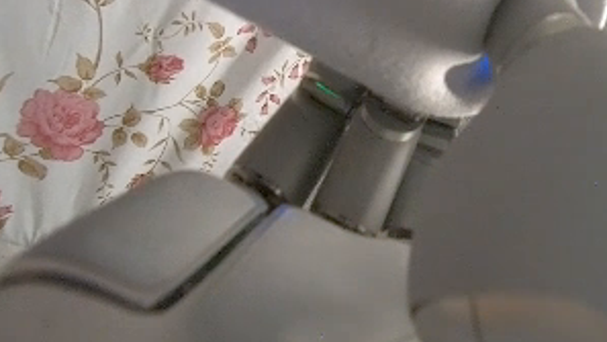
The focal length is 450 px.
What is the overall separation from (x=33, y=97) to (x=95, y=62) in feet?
0.23

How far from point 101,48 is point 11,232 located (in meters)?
0.24

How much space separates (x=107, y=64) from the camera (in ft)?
2.01

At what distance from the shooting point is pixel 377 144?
0.11 m

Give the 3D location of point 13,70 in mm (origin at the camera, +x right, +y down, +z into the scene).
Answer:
(-293, -102, 584)

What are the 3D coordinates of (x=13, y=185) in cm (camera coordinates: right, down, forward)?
(-31.8, 1.1, 64.5)

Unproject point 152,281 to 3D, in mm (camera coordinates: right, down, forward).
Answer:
(-19, 13, 70)

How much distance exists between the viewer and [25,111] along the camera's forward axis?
609 mm

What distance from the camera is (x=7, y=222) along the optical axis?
2.177 ft

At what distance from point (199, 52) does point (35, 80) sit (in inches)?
6.58

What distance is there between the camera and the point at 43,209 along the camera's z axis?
2.203 ft

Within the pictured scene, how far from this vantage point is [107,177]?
67.9cm

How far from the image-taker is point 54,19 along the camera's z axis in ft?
1.88

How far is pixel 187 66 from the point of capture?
0.64 metres

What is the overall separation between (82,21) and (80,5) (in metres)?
0.02

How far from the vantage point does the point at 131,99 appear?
640 millimetres
